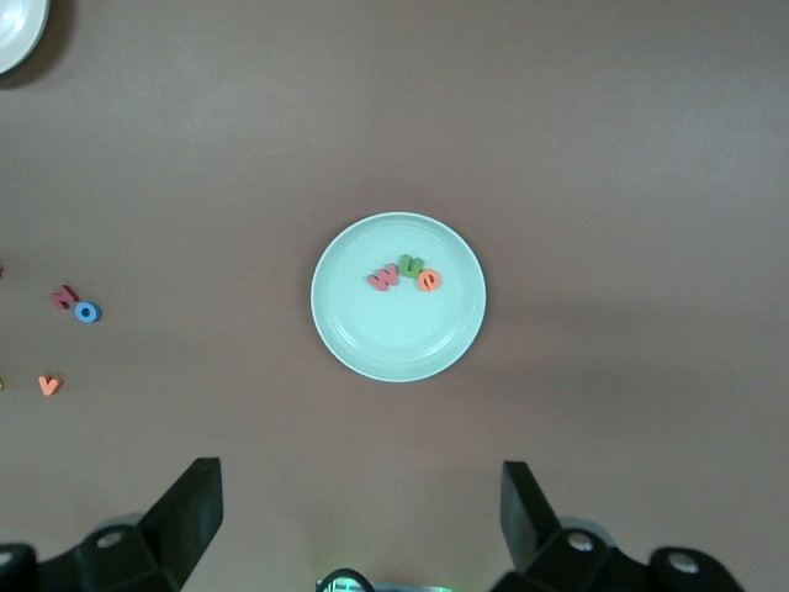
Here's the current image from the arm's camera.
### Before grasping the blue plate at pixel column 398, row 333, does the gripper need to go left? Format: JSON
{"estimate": false}

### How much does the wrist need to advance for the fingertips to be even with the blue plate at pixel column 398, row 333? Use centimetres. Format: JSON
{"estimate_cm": 40.8}

